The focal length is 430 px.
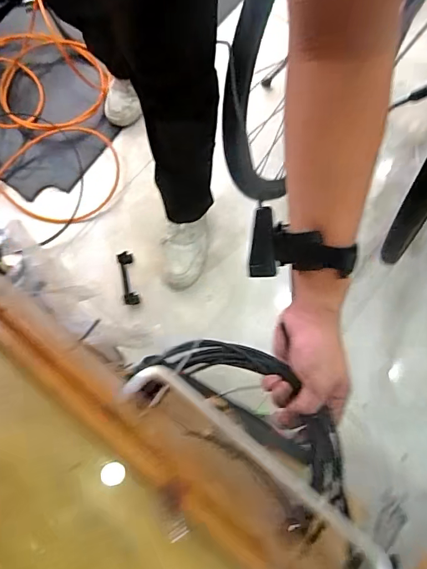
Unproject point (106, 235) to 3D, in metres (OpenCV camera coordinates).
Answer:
(-0.266, -0.120, 1.062)

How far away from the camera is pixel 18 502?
6.86 inches

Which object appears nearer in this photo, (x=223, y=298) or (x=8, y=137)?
(x=223, y=298)

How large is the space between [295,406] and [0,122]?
114.4 cm

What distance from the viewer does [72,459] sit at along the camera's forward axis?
7.16 inches

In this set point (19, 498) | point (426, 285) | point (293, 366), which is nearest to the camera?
point (19, 498)

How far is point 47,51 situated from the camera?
1.212 metres

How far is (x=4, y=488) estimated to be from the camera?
0.577 feet

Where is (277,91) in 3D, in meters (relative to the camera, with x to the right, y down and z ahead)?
(0.174, -0.524, 1.164)

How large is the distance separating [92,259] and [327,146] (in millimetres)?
795

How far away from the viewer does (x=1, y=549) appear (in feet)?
0.548

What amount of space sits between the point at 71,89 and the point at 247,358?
40.87 inches

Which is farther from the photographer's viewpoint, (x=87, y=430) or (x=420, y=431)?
(x=420, y=431)

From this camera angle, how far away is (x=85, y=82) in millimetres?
1143

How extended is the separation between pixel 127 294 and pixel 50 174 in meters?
0.395

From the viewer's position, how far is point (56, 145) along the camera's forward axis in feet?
3.681

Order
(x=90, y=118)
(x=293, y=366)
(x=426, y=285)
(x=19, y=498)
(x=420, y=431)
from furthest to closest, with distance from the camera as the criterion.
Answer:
(x=90, y=118), (x=426, y=285), (x=420, y=431), (x=293, y=366), (x=19, y=498)

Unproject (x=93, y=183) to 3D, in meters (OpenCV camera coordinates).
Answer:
(-0.308, -0.259, 1.100)

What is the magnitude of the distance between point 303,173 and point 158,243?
27.85 inches

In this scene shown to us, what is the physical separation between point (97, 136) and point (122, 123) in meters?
0.073

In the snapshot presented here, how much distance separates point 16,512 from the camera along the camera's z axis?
173mm

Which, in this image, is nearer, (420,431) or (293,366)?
(293,366)

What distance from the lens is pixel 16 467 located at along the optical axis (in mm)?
179
